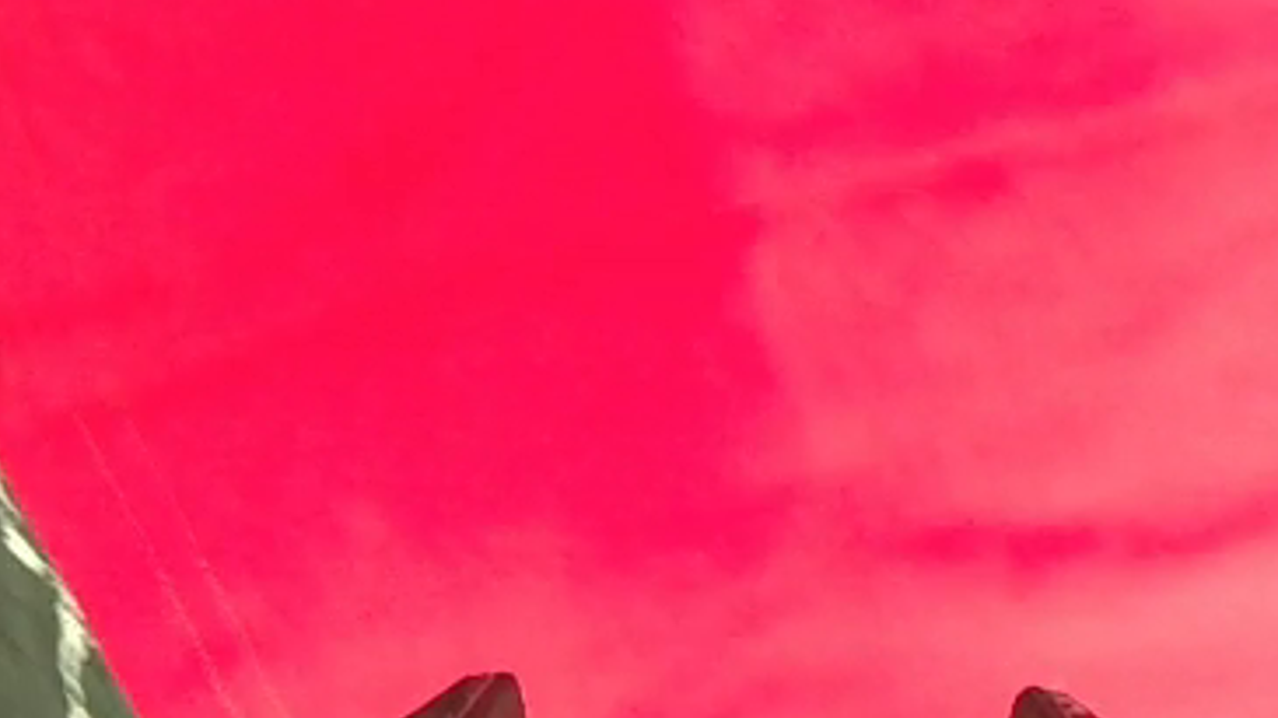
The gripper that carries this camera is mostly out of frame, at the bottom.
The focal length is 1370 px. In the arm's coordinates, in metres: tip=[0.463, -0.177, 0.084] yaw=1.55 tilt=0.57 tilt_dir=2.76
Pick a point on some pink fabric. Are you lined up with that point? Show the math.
Pink fabric: at (796, 218)
Going straight down, the gripper lands at: (671, 512)
Error right in the image ≈ 0.019 m
Error up in the image ≈ 0.045 m
Image right, in the arm's axes = (cos(yaw), sin(yaw)) = (cos(1.55), sin(1.55)) = (0.021, 1.000)
Image up, in the arm's axes = (-sin(yaw), cos(yaw)) = (-1.000, 0.021)
Move = error right * image right + error up * image up = 0.019 * (0.021, 1.000) + 0.045 * (-1.000, 0.021) = (-0.045, 0.020) m
Target = tip + move = (0.463, -0.177) + (-0.045, 0.020) = (0.418, -0.157) m
Length of the move = sqrt((-0.045)^2 + 0.020^2) = 0.049 m
Lined up (within 0.02 m)? 0.049 >= 0.02, so no
